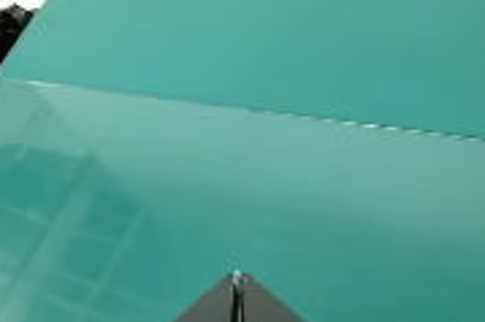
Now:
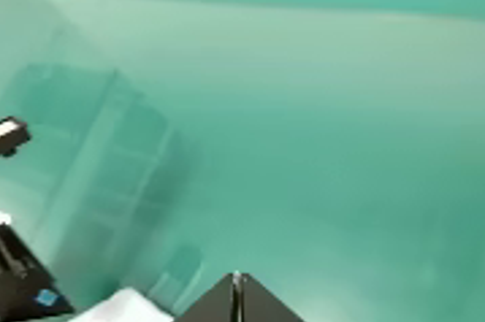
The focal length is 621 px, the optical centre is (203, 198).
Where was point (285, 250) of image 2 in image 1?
out of view
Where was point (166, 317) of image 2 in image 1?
out of view
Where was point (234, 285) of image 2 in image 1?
on the gripper
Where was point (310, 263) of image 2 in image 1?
out of view
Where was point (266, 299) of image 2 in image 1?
on the gripper
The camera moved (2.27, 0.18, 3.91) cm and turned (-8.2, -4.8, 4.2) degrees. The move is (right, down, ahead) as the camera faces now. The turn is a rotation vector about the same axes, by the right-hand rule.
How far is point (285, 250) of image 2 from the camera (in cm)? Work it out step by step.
Match in image 1: out of view, so can't triangulate
Estimated depth ≈ 60.5 cm
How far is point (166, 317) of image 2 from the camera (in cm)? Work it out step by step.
Match in image 1: out of view, so can't triangulate
Estimated depth ≈ 63.1 cm
